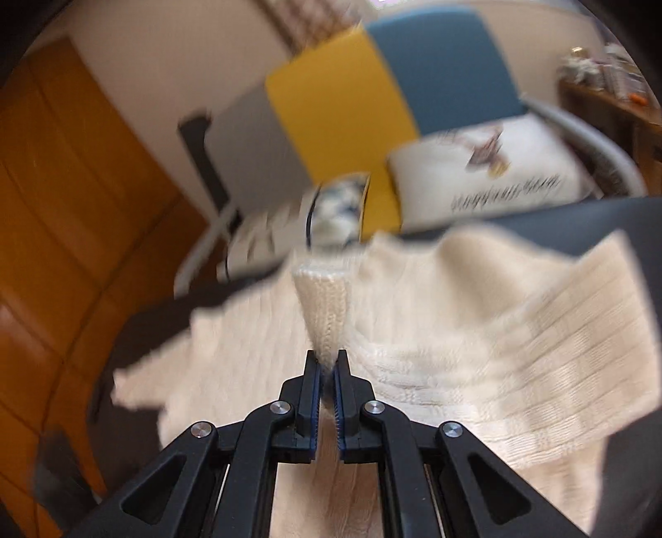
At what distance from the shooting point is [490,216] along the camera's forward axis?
233 mm

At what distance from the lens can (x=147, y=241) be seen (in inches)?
42.97

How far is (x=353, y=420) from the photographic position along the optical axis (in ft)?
0.24

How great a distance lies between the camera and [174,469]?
0.05 m

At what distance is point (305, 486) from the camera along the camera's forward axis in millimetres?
144

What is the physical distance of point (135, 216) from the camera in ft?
3.40

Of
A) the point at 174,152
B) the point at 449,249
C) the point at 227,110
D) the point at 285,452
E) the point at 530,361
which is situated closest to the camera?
the point at 285,452

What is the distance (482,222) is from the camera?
23.5 centimetres

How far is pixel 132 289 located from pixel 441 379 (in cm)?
133.9

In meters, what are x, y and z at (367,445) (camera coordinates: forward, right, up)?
(0.067, 0.013, -0.048)

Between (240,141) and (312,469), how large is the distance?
917 millimetres

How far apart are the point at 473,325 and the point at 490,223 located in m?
0.15

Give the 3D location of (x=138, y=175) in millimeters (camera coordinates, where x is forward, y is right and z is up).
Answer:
(1035, -1058, 635)

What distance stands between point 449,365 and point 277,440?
10.7 cm

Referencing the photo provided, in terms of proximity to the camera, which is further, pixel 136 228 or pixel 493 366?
pixel 136 228

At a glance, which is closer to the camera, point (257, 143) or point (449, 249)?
point (449, 249)

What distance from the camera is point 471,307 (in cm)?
15.6
